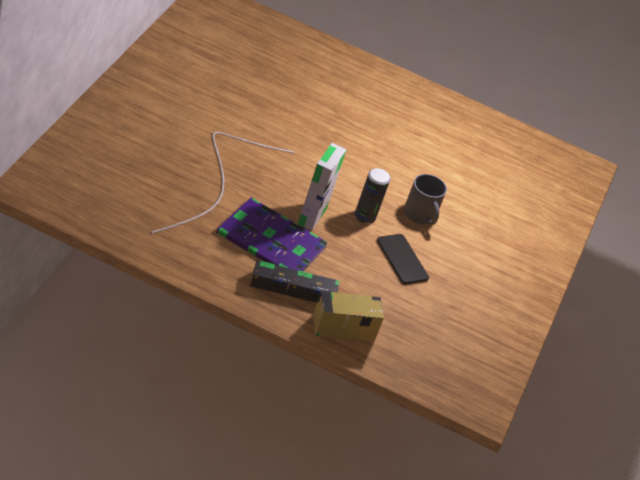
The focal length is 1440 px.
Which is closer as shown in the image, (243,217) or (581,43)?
(243,217)

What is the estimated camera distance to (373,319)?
9.969 feet

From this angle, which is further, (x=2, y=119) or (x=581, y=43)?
(x=581, y=43)

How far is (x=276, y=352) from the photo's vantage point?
3.838 metres

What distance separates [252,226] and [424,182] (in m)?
0.449

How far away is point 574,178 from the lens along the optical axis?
366.8 cm

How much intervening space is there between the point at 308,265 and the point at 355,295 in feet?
0.601

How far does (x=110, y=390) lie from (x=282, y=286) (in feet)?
2.389

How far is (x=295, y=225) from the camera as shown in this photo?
10.732 feet

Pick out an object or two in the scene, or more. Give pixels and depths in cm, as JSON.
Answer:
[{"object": "can", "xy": [372, 196], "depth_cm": 329.0}, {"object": "mug", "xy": [425, 199], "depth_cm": 334.7}]

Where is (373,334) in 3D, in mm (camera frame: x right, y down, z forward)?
(114, 202, 3073)

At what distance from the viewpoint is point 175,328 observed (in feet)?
12.510

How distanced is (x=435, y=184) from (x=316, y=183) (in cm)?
34.8

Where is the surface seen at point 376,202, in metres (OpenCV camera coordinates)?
(0.130, -0.086, 3.304)

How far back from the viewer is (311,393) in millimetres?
3765

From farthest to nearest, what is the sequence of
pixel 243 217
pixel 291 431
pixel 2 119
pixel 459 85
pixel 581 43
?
1. pixel 581 43
2. pixel 459 85
3. pixel 291 431
4. pixel 243 217
5. pixel 2 119

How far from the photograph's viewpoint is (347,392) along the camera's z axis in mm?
3798

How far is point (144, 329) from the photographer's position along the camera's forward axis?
149.00 inches
